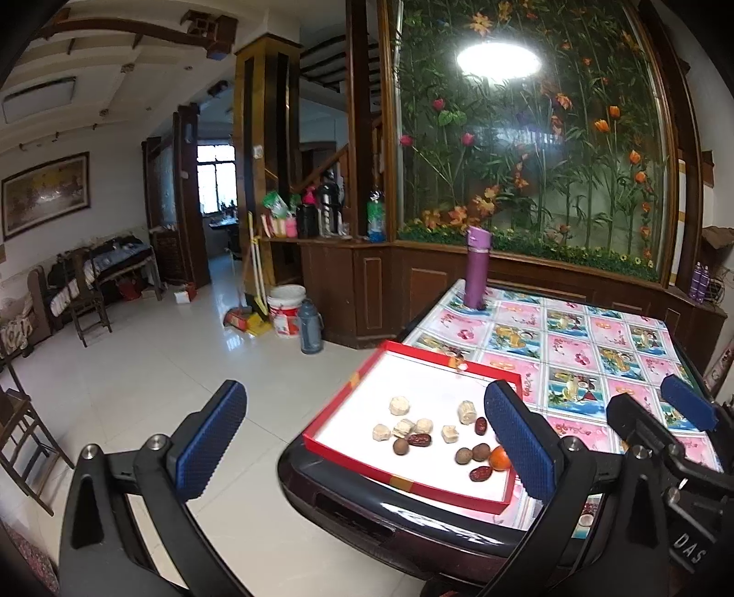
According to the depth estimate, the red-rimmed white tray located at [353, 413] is 1.3 ft from the camera.
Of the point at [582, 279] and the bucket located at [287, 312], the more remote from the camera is the bucket located at [287, 312].
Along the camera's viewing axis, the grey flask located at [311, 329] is 6.0 ft out.
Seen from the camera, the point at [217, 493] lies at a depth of 2.8 ft.
